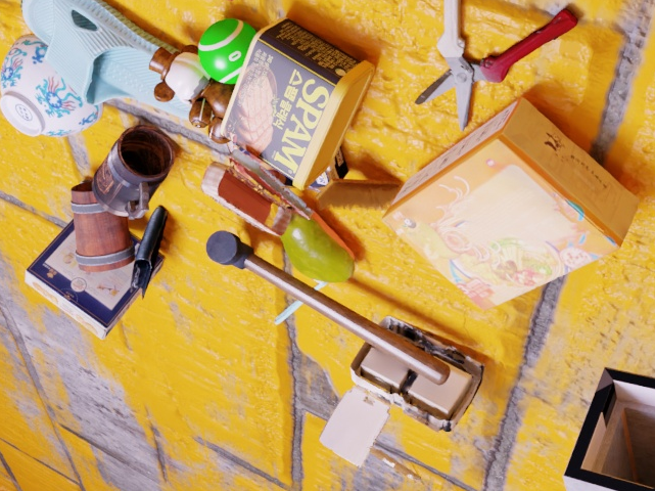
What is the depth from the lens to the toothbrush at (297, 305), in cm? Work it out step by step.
Edges: (274, 324), (323, 281)
Real size across the line of sight: about 8.7 cm
Size in pixels = sqrt((323 - 274)^2 + (324 - 281)^2) = 65 px
Focal length: about 940 px
Distance = focal length * real size / size in pixels = 940 * 8.7 / 65 = 125.8 cm
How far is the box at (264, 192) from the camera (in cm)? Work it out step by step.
Edges: (208, 166), (287, 225)
Real size across the line of sight: about 10.5 cm
Size in pixels = sqrt((287 - 208)^2 + (225 - 166)^2) = 99 px
Distance = focal length * real size / size in pixels = 940 * 10.5 / 99 = 99.7 cm
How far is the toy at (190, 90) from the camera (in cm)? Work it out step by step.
Edges: (158, 48), (227, 142)
Real size across the line of sight: about 12.3 cm
Size in pixels = sqrt((227 - 158)^2 + (142 - 48)^2) = 117 px
Distance = focal length * real size / size in pixels = 940 * 12.3 / 117 = 98.8 cm
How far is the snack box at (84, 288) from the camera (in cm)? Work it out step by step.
Edges: (43, 250), (126, 311)
Real size across the line of sight: about 14.9 cm
Size in pixels = sqrt((126 - 43)^2 + (311 - 250)^2) = 103 px
Distance = focal length * real size / size in pixels = 940 * 14.9 / 103 = 136.0 cm
